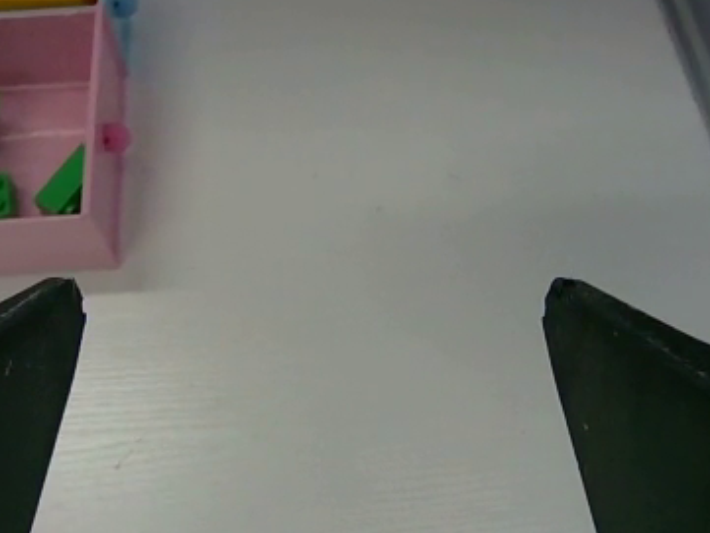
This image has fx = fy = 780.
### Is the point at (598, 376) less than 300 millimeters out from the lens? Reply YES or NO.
YES

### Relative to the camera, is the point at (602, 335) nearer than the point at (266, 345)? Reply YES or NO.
YES

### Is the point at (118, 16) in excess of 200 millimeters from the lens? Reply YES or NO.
YES

